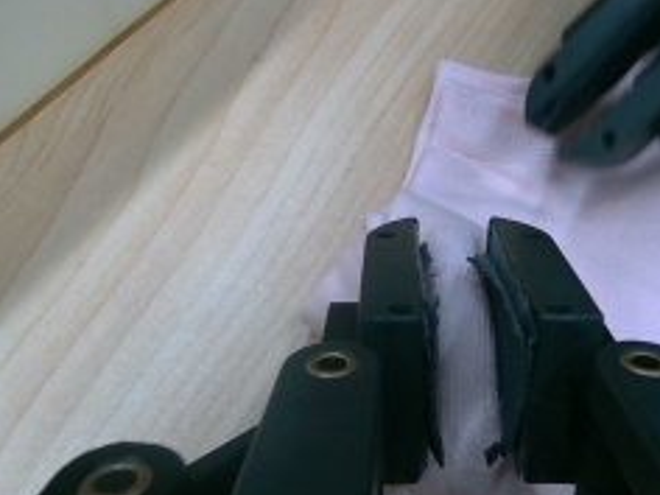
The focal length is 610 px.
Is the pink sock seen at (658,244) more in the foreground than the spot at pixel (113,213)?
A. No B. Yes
B.
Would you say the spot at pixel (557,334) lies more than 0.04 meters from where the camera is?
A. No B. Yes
B.
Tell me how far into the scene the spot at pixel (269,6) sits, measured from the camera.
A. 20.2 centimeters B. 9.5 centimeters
A.
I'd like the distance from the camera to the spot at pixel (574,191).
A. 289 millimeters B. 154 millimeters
B.
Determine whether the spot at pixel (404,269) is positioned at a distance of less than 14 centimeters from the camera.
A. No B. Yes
B.
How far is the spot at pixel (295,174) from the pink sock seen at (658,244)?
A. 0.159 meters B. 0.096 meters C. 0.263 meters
B.
